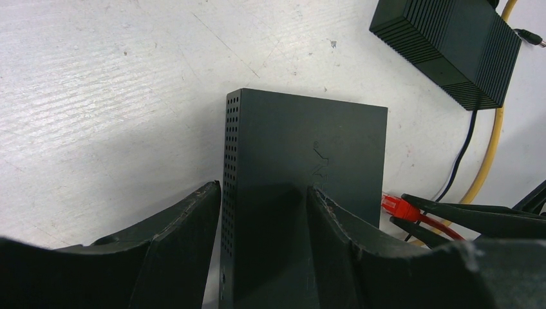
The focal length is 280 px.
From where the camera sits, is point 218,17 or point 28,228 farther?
point 218,17

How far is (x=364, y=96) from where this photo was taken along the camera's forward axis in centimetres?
20.1

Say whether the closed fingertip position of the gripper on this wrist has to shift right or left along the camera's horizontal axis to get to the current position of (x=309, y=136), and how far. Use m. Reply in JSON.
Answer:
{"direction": "right", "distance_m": 0.026}

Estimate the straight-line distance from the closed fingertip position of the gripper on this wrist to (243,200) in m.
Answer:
0.015

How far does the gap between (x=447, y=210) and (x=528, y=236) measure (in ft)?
0.130

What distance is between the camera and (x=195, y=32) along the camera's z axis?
146 millimetres

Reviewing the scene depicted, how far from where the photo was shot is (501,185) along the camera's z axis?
0.300 metres

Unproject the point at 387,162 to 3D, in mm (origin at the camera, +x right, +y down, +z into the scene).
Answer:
(91, 4, 218)

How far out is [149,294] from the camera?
0.221 feet

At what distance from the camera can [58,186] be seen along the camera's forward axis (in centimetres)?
12.6

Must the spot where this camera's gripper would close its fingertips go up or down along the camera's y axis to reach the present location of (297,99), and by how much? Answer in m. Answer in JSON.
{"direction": "up", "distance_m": 0.048}

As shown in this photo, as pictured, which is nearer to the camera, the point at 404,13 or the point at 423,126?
the point at 404,13

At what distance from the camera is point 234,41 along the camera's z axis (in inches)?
6.14

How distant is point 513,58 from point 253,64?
23.2 cm

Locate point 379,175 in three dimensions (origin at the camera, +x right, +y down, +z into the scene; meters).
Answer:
(0.069, 0.011, 0.177)

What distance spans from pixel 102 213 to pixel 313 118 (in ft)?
0.384

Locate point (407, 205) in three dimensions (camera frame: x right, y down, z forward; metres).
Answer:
(0.095, 0.033, 0.195)

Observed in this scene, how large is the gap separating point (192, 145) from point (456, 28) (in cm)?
20.3

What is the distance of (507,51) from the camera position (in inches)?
9.10

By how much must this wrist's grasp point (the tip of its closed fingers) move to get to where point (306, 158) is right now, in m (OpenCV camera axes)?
(0.024, -0.017, 0.002)

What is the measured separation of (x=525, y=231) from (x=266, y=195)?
0.468 feet

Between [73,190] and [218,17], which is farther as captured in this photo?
[218,17]

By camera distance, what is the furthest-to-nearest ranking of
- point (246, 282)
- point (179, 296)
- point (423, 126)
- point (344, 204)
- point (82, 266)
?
1. point (423, 126)
2. point (344, 204)
3. point (246, 282)
4. point (179, 296)
5. point (82, 266)

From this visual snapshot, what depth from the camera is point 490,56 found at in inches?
8.69

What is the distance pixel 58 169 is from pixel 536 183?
1.543 feet

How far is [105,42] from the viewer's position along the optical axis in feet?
0.423

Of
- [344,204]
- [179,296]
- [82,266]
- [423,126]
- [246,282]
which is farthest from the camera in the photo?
[423,126]
